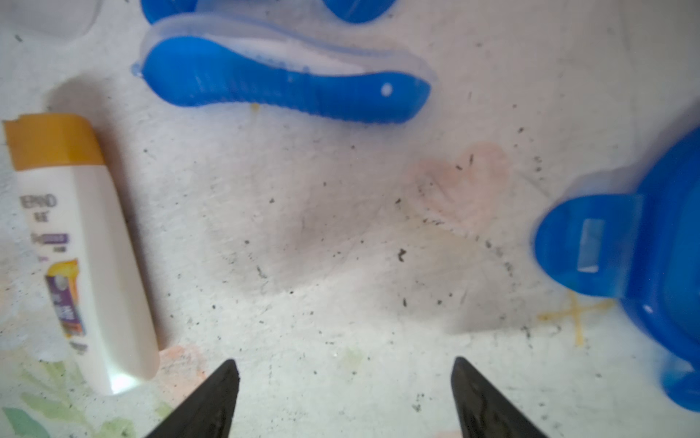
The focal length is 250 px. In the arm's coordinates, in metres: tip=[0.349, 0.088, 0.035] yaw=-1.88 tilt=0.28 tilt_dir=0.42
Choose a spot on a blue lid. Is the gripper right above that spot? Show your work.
Blue lid: pixel (616, 245)
Spot straight below the gripper: (354, 329)
Gap right in the picture ≈ 0.091 m
Gap up in the picture ≈ 0.047 m
Picture right, in the arm's axes = (cos(yaw), sin(yaw)) = (cos(-1.88), sin(-1.88)) = (-0.304, -0.953)
Picture up, in the arm's axes = (-sin(yaw), cos(yaw)) = (0.953, -0.304)
Move = gap right · picture right + gap up · picture up = 0.091 · (-0.304, -0.953) + 0.047 · (0.953, -0.304) = (0.017, -0.101) m
New position = tip + move = (0.349, 0.088) + (0.017, -0.101) = (0.366, -0.013) m
Distance to move = √(0.017² + (-0.101)²) = 0.102 m
Lined up (within 0.02 m)? 0.102 ≥ 0.02, so no
